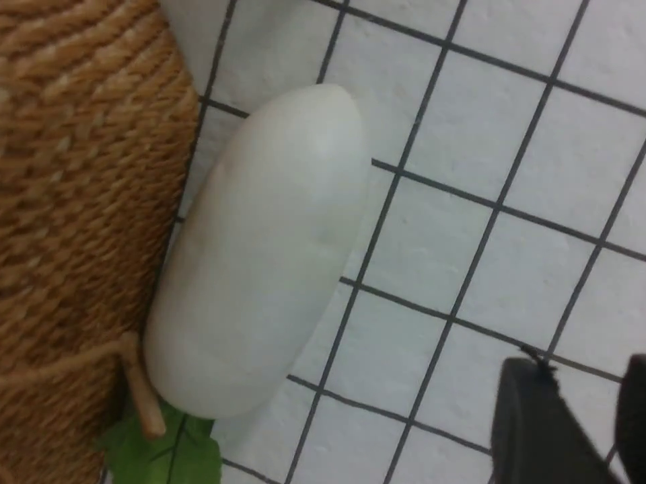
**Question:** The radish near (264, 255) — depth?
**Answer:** 0.19 m.

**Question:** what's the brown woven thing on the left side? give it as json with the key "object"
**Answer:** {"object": "basket"}

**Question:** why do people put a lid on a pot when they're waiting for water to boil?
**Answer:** it traps heat so it boils faster

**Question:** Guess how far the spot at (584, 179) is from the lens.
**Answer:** 0.21 m.

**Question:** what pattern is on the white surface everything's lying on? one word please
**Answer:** grid

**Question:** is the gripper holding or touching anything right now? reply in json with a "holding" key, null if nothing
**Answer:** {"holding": null}

